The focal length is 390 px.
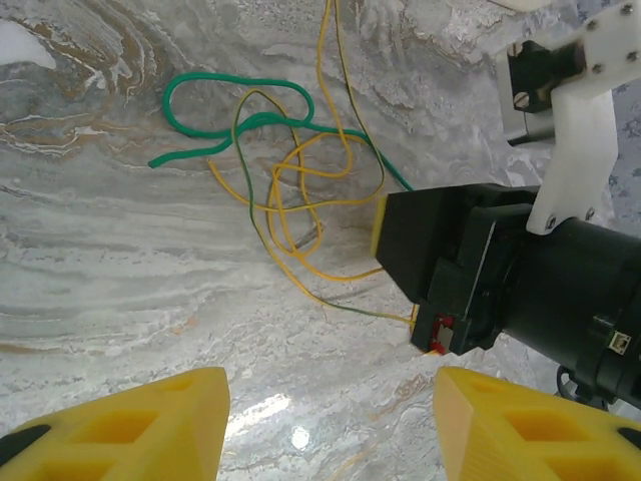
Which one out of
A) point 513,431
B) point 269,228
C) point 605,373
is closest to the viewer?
point 513,431

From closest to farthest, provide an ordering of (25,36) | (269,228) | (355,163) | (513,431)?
1. (513,431)
2. (25,36)
3. (269,228)
4. (355,163)

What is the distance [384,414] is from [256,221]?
141mm

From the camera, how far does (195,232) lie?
18.2cm

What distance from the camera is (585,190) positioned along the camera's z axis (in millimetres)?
154

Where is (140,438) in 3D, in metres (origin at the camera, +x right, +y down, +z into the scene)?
(-0.029, 0.031, 0.061)

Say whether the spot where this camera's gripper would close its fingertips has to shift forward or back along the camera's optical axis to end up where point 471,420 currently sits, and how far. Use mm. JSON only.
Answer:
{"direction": "back", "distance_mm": 22}

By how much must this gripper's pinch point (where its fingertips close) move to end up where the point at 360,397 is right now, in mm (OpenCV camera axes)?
(19, 56, 137)

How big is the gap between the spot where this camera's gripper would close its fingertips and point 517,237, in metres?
0.098

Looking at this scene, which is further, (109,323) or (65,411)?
(109,323)

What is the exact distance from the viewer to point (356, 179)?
0.798 feet

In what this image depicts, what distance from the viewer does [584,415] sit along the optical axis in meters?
0.066

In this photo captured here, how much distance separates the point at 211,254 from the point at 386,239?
86mm

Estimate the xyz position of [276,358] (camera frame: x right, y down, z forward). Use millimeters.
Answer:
(-25, 60, 200)

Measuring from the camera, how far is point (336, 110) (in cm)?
23.9

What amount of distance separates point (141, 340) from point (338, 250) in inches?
4.45

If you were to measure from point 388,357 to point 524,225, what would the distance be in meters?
0.129

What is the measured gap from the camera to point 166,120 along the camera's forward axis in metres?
0.178

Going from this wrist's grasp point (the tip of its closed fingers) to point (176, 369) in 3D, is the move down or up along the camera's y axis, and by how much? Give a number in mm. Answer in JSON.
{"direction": "down", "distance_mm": 21}

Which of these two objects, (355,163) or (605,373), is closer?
(605,373)

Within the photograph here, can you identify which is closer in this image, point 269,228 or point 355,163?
point 269,228

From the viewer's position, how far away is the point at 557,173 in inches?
5.66

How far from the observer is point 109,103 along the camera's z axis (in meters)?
0.165

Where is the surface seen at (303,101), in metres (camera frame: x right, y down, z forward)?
(-0.012, -0.080, 0.225)

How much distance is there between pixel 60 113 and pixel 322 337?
0.160 metres

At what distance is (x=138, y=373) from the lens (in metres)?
0.162

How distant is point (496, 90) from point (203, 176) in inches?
11.37
